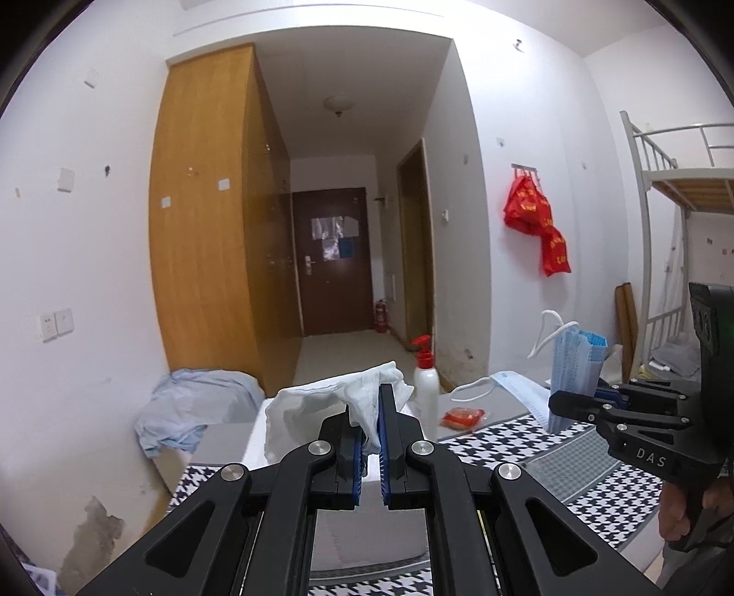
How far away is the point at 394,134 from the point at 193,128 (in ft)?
7.210

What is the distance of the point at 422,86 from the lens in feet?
5.565

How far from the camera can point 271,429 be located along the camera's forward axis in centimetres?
11.1

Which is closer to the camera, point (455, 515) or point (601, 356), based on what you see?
point (455, 515)

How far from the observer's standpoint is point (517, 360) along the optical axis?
1538 mm

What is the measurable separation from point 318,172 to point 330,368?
266.2 centimetres

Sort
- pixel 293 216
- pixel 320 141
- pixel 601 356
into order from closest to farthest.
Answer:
pixel 601 356 < pixel 320 141 < pixel 293 216

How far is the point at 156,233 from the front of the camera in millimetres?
1157

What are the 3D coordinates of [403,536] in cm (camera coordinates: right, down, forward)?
(3.5, 22.2, 22.5)

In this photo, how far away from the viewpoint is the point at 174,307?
126.2 centimetres

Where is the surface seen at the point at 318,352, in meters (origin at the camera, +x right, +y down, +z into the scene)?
(-0.593, 0.389, 3.246)

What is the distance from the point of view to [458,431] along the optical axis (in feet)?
1.618

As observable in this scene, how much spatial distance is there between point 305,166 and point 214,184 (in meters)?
2.725

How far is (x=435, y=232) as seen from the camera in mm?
2044

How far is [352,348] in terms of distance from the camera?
10.925 ft

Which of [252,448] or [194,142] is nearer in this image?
[252,448]

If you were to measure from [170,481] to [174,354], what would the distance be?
706 mm

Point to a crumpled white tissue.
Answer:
(321,403)
